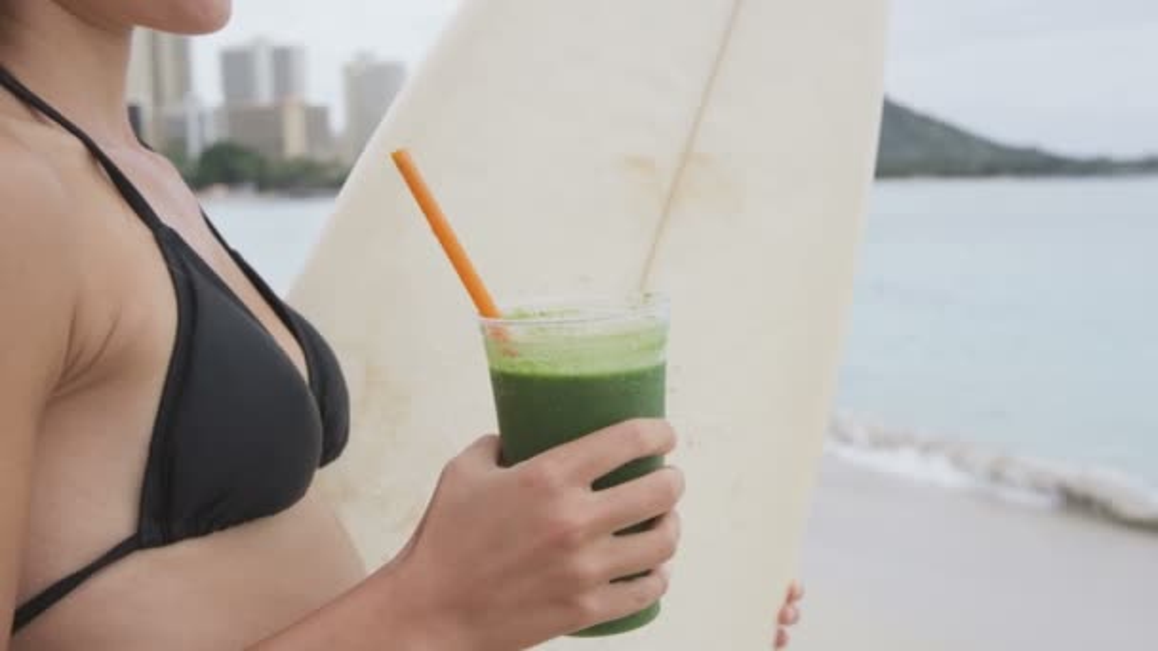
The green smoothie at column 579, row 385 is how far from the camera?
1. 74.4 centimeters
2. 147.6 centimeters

1. 74.4 centimeters

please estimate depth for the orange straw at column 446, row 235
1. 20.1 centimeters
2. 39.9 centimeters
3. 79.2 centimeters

3. 79.2 centimeters

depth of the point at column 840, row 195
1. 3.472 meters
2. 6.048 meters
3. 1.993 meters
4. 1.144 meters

4. 1.144 meters

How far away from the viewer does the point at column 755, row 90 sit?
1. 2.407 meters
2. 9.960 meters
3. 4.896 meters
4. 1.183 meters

4. 1.183 meters

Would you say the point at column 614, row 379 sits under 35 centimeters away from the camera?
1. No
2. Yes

1. No

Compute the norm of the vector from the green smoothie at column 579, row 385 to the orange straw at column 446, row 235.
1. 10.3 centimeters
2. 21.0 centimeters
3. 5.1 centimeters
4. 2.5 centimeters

1. 10.3 centimeters

